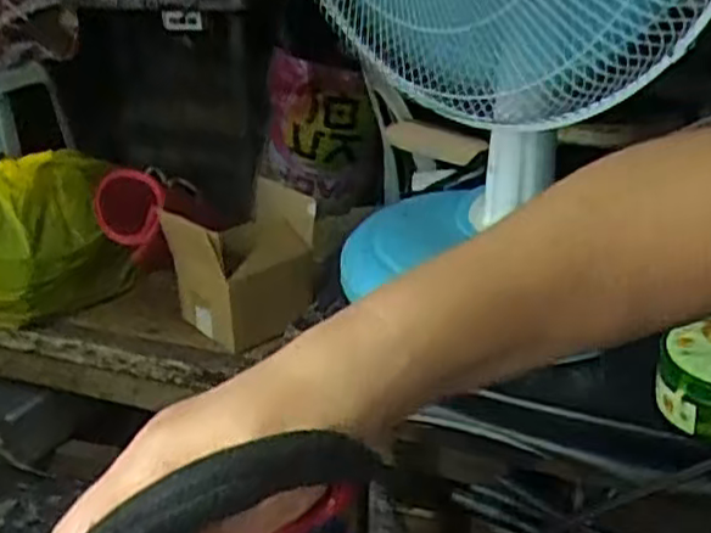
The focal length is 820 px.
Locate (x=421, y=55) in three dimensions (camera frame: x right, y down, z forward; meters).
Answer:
(0.054, -0.171, 0.666)

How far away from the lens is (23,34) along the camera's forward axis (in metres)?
2.11

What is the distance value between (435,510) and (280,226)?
422mm

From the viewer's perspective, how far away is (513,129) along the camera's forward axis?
26.16 inches

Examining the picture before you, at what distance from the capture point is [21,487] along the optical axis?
0.46 m

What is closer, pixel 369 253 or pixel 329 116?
pixel 369 253

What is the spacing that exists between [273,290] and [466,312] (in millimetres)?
695

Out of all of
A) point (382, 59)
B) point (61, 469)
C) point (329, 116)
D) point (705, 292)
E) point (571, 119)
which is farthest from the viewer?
point (329, 116)

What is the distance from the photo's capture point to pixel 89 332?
110.9cm

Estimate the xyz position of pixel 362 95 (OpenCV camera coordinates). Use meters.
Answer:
(0.016, -0.424, 2.031)

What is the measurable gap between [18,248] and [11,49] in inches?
48.04

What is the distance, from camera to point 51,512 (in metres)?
0.44

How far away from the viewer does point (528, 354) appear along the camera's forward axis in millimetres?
321

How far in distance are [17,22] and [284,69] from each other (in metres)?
0.69

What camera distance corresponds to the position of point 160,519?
7.98 inches

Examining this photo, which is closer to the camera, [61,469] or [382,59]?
[382,59]

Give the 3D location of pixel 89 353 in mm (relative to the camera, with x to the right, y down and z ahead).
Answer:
(-367, 120, 1123)

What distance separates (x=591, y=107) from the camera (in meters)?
0.60

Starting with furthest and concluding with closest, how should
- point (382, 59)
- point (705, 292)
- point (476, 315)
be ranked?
point (382, 59)
point (705, 292)
point (476, 315)

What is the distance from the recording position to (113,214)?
121.8 centimetres

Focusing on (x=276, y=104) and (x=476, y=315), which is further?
(x=276, y=104)

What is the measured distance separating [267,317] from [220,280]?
7.3 cm

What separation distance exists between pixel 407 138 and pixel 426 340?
30.47 inches
